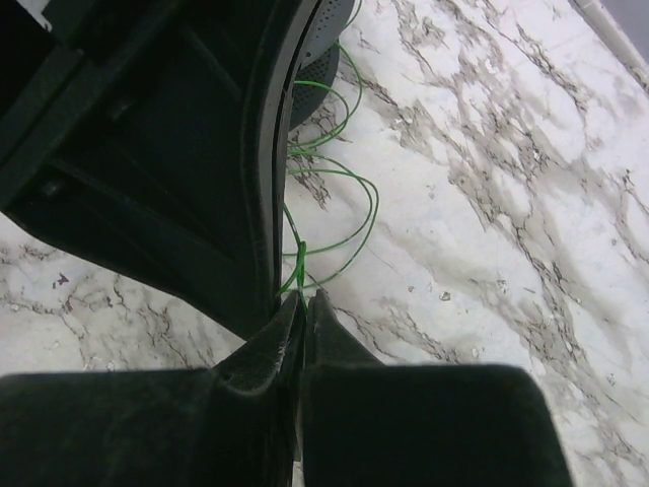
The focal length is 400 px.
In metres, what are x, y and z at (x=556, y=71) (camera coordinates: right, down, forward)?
(0.206, -0.157, 0.354)

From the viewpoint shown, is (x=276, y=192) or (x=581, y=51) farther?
(x=581, y=51)

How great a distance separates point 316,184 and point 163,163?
19.3cm

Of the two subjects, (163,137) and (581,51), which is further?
(581,51)

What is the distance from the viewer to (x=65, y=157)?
8.2cm

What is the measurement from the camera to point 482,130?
1.052 ft

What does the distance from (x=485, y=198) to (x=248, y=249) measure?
243 millimetres

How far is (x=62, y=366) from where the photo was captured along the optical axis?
22.4cm

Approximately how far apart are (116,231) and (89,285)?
6.35 inches

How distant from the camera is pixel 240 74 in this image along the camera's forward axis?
2.87 inches

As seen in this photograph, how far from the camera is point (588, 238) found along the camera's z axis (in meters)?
0.306

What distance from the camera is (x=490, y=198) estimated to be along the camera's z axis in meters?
0.303

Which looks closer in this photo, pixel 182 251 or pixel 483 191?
pixel 182 251

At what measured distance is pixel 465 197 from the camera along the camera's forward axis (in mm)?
299

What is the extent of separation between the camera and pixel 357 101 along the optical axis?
0.309 m

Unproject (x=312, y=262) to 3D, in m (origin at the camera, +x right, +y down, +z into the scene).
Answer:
(-0.010, 0.011, 0.266)

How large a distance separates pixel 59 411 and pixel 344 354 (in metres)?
0.059

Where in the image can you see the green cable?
(300,256)
